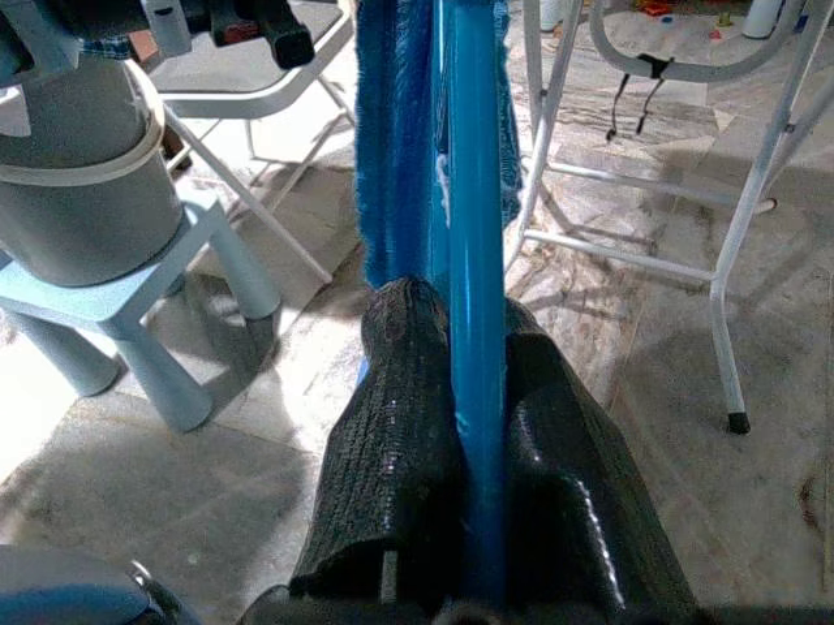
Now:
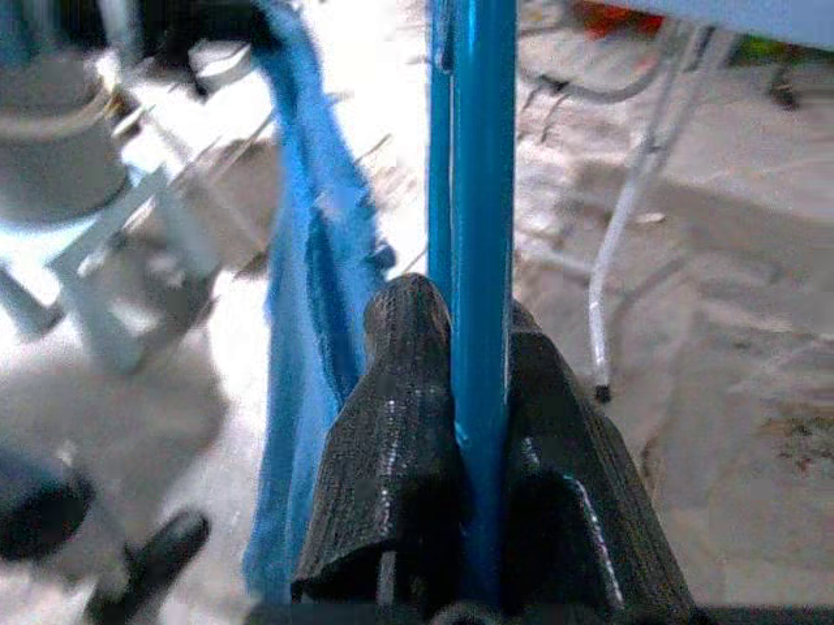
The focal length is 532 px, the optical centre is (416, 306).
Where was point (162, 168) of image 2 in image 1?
[219, 202]
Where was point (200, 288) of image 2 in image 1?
[264, 329]
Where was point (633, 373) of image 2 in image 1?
[768, 394]
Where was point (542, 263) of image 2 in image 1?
[640, 270]
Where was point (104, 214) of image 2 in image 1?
[165, 258]
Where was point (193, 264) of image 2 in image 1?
[255, 305]
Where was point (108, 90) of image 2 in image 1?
[159, 125]
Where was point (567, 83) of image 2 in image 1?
[671, 62]
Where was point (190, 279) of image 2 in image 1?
[253, 320]
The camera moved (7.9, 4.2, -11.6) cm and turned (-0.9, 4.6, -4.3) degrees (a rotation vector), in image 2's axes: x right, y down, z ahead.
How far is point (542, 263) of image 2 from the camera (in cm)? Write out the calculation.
Match in image 1: (640, 270)
Lens distortion: small
Without the rotation = (640, 270) rotated by (0.9, -4.6, 4.3) degrees = (594, 278)
Disparity in x = 594 - 542 = 52 px
Pixels from centre = 594 - 416 = 178 px
Depth = (focal length * move right - pixels from centre * move ahead) / disparity = (532 * 7.9 - 178 * (-11.6)) / 52 = (4202.8 - (-2064.8)) / 52 = 6267.6 / 52 = 120.5 cm
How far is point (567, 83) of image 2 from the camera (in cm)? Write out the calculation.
Match in image 1: (671, 62)
Lens distortion: small
Without the rotation = (671, 62) rotated by (0.9, -4.6, 4.3) degrees = (639, 78)
Disparity in x = 639 - 567 = 72 px
Pixels from centre = 639 - 416 = 223 px
Depth = (focal length * move right - pixels from centre * move ahead) / disparity = (532 * 7.9 - 223 * (-11.6)) / 72 = (4202.8 - (-2586.8)) / 72 = 6789.6 / 72 = 94.3 cm
